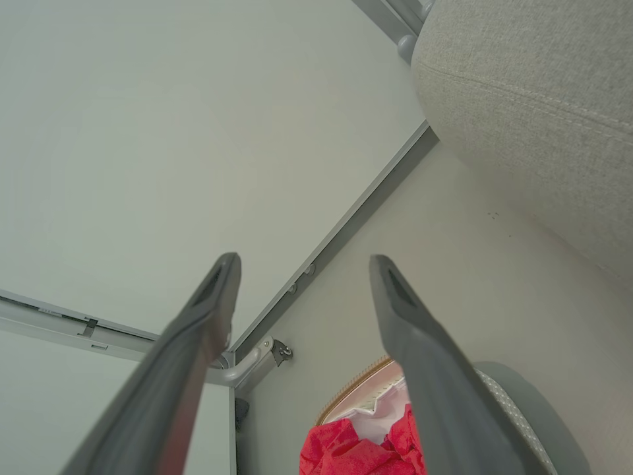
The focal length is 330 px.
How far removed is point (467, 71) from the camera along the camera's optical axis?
291 millimetres

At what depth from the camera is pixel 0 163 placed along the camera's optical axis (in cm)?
56.1

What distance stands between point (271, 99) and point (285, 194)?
208mm

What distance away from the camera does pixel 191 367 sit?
0.070 m

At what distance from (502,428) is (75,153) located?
755mm

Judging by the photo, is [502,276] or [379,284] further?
[502,276]

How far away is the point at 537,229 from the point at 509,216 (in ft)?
0.171

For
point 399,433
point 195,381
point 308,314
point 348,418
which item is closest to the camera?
point 195,381

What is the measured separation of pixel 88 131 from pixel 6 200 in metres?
0.241

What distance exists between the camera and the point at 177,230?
0.737m

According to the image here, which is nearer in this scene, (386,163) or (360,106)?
(360,106)

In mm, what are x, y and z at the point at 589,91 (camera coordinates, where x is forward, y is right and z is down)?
(192, 159, -85)

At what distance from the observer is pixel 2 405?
1.808 feet

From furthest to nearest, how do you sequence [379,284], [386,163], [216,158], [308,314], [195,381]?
[308,314]
[386,163]
[216,158]
[379,284]
[195,381]

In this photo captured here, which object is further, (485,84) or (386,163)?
(386,163)

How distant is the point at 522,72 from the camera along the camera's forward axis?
23.5 cm

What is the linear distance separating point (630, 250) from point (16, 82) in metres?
0.814

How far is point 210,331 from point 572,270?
1.740 feet

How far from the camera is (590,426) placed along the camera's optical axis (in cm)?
37.7

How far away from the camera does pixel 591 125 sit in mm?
194

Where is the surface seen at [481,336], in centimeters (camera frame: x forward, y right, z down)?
(51.6, 25.4, 15.2)

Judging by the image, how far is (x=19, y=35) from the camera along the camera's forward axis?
466 millimetres

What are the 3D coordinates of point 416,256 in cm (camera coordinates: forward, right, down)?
(68.0, 20.4, 3.9)
